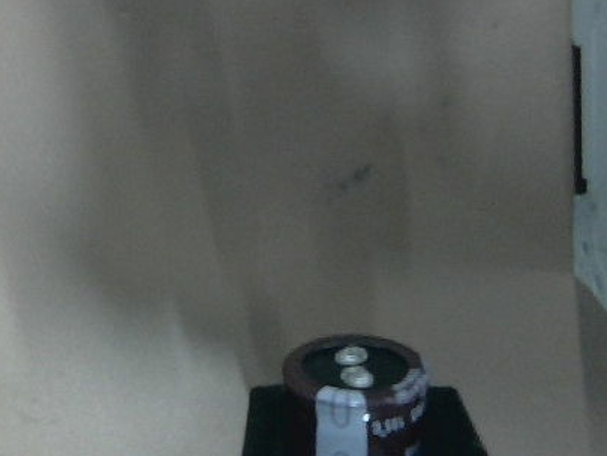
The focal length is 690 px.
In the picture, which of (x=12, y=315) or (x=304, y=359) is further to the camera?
(x=12, y=315)

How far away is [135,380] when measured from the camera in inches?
6.80

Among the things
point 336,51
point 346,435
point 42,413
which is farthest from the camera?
point 42,413

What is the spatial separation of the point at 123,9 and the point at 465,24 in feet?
0.249

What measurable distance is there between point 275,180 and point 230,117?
0.018 metres

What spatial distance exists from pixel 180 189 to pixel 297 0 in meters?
0.050

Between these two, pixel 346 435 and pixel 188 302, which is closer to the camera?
pixel 346 435

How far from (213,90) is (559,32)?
80mm

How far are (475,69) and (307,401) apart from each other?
0.082m

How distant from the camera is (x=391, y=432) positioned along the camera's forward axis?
0.430 ft

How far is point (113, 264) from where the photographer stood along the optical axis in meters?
0.164

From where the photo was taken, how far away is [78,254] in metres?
0.163

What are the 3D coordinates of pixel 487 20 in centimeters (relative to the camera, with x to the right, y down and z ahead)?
(4.2, -4.7, 15.3)

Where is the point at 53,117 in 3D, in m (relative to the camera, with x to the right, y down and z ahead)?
(-0.056, -0.025, 0.154)

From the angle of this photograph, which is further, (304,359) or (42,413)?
(42,413)

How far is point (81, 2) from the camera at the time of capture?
5.81 inches

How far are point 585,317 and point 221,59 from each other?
4.29 inches

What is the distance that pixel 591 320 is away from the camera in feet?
0.574

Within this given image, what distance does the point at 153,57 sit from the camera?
0.498ft

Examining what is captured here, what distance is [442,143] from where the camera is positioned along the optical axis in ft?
0.527

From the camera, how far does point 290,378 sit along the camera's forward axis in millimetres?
139

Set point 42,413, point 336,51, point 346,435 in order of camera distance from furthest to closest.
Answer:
1. point 42,413
2. point 336,51
3. point 346,435

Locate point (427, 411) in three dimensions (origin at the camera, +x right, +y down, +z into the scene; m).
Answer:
(0.026, 0.038, 0.147)
